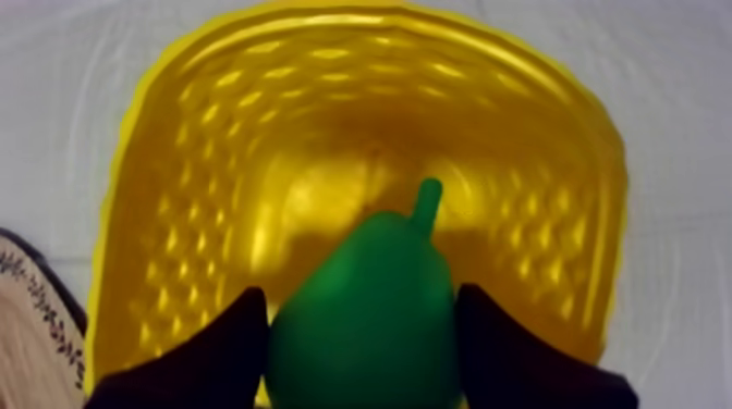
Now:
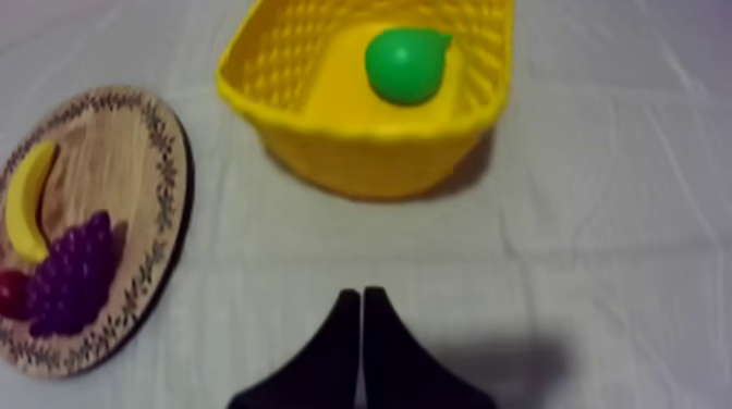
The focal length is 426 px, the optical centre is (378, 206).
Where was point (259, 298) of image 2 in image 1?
out of view
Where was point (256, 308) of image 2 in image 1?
out of view
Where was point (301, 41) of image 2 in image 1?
[205, 225]
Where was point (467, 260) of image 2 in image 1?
out of view
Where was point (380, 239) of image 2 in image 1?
out of view
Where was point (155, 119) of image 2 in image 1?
[49, 310]
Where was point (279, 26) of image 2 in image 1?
[157, 253]
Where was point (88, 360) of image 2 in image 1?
out of view
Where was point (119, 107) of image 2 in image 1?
[4, 272]
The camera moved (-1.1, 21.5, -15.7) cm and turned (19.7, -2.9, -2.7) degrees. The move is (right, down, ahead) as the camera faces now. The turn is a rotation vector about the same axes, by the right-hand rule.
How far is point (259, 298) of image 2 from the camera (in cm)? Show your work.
In image 1: out of view, so can't triangulate
Depth by eye ~ 29.1 cm
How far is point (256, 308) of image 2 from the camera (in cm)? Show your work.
In image 1: out of view, so can't triangulate
Depth by eye ~ 28.8 cm
